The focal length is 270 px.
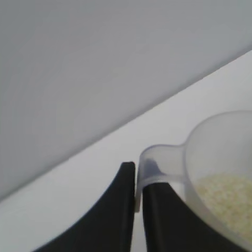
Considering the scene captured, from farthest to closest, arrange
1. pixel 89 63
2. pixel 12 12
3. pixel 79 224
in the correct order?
pixel 89 63
pixel 12 12
pixel 79 224

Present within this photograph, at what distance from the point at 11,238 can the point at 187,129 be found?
9.97 inches

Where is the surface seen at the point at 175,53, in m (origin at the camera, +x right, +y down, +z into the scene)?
(0.077, -0.113, 0.417)

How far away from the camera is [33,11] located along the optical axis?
0.314m

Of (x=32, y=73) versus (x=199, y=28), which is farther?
(x=199, y=28)

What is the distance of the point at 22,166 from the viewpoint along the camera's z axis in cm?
38.1

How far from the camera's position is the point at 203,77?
45.5cm

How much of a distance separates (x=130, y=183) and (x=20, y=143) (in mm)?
303

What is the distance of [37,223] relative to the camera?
1.107ft

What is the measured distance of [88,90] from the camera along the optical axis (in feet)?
1.250

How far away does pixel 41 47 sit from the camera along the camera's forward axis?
1.085 feet

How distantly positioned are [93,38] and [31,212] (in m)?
0.237

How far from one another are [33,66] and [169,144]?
19.4 centimetres

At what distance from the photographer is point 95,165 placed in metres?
0.375

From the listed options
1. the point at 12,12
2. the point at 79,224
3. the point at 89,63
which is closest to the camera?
the point at 79,224

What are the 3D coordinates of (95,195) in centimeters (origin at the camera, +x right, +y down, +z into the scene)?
(-3.7, 8.3, 33.0)

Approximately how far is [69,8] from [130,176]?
0.932 ft

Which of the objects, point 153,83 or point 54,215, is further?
point 153,83

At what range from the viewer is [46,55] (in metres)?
0.337

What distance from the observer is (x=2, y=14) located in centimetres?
30.4

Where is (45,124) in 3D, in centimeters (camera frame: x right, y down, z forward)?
(-10.7, -0.3, 37.2)

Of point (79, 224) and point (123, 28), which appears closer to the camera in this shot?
point (79, 224)

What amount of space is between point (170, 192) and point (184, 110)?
1.016ft
